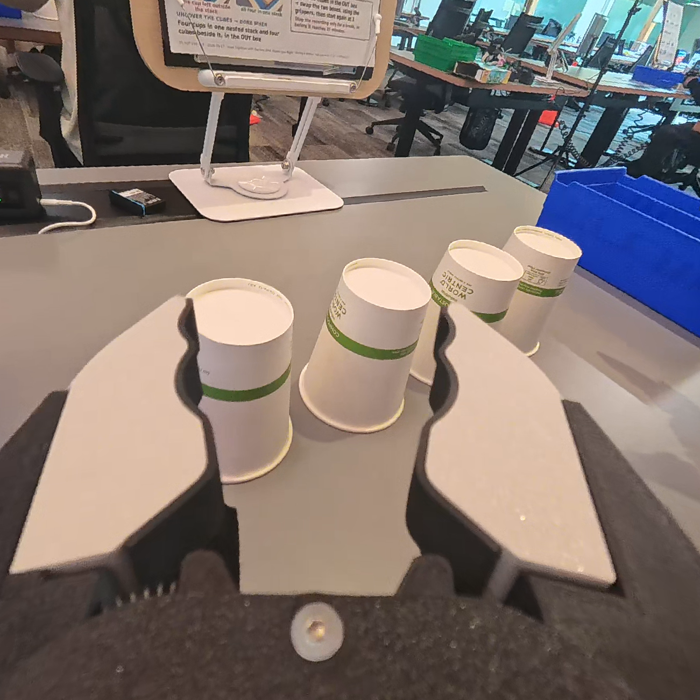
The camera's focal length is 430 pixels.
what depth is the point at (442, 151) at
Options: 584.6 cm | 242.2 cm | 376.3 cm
376.3 cm
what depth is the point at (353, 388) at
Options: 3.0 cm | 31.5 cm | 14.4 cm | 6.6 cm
31.5 cm
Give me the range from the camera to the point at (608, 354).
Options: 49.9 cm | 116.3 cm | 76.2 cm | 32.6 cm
49.9 cm
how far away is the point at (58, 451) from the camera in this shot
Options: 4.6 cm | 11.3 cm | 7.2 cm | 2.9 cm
7.2 cm
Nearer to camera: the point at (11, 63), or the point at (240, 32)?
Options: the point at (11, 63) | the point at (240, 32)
the point at (240, 32)
